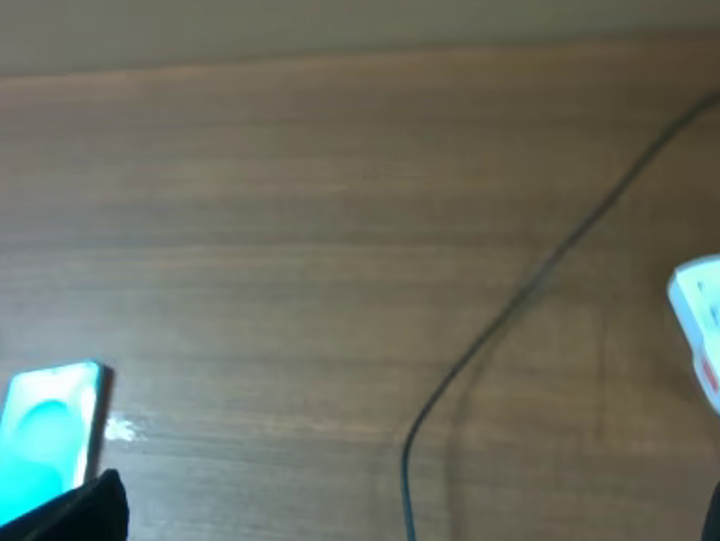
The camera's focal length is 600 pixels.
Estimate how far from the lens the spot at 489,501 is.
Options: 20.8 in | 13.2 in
13.2 in
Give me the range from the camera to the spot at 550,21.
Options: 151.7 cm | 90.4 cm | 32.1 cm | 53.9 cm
53.9 cm
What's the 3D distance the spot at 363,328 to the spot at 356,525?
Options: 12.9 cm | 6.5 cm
12.9 cm
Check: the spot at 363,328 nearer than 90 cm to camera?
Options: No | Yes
Yes
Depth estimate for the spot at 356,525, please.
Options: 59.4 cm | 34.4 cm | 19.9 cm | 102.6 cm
34.4 cm
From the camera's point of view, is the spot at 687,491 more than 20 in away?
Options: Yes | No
No
